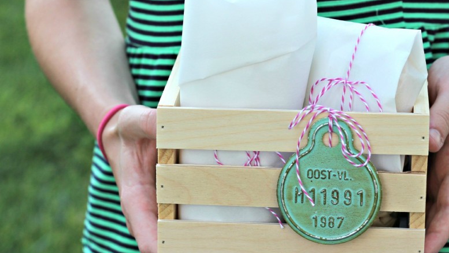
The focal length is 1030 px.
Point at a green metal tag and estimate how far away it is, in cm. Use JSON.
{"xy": [328, 190], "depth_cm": 69.5}
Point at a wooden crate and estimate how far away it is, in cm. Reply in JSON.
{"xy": [265, 190], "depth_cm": 70.1}
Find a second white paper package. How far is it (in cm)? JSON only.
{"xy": [372, 68], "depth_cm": 72.2}
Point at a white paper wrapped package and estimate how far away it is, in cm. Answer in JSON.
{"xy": [244, 56], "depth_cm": 69.1}
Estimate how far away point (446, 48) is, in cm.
84.8
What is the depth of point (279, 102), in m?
0.705
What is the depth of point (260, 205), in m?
0.705
